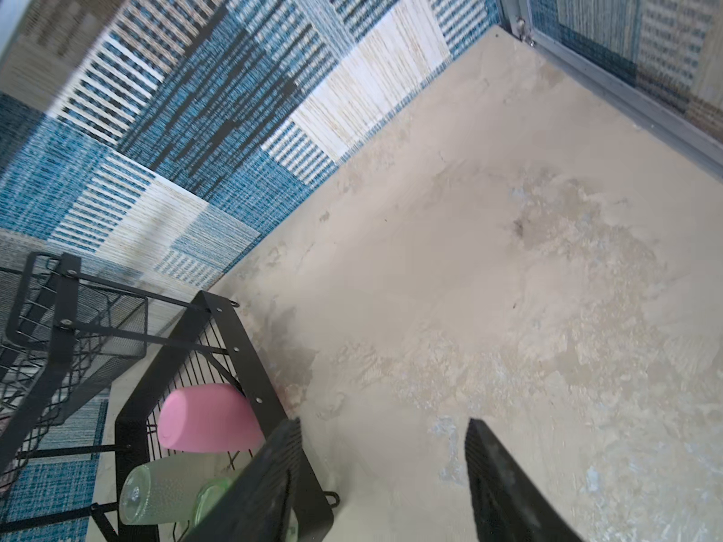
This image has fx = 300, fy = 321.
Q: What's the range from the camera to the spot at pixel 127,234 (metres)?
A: Looks like 0.576 m.
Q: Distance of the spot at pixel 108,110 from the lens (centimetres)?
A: It's about 43.1 cm away.
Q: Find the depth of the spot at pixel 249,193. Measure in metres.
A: I'd say 0.577 m.
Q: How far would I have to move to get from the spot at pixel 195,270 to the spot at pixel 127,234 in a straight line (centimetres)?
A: Looks like 13.2 cm.
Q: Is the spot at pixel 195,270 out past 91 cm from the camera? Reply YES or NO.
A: NO
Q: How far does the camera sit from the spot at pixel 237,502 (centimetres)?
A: Approximately 6.6 cm.
